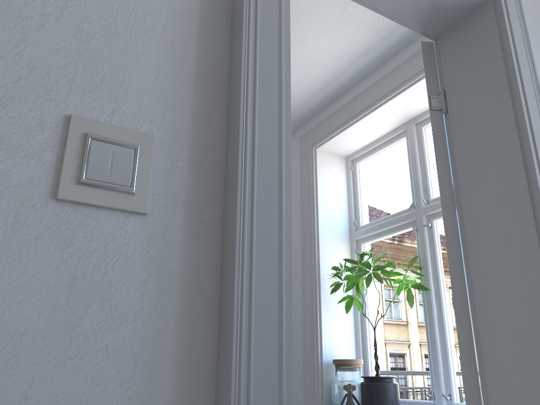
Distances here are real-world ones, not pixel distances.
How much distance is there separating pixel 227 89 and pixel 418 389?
8.49 ft

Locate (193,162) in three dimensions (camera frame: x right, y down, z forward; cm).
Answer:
(-12, -7, 75)

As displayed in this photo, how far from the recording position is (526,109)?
1.27 meters

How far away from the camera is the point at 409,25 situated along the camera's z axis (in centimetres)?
153

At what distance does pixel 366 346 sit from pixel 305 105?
182 cm

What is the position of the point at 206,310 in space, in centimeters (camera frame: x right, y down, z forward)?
(-9, 15, 69)

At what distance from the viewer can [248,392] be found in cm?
63

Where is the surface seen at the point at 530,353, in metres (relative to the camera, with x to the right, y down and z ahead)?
(0.63, 0.35, 1.12)

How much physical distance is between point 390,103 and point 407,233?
87 centimetres

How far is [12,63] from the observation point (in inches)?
25.5

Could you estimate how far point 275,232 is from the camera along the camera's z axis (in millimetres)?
732

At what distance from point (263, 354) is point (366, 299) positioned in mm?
2821

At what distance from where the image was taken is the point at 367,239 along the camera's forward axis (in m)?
3.44

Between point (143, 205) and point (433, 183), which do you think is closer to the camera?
point (143, 205)

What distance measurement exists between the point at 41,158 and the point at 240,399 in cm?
42

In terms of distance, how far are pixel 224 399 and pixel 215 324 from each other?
11cm

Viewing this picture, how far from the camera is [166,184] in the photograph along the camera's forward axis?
71cm

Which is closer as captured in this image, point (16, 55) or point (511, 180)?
point (16, 55)

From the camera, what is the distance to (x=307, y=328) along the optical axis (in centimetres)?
329

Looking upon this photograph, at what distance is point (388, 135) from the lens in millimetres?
3396

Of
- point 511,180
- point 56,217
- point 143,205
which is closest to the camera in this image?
point 56,217

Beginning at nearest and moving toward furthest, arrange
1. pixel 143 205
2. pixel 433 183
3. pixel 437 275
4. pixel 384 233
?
pixel 143 205 → pixel 437 275 → pixel 433 183 → pixel 384 233

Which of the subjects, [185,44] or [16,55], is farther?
[185,44]
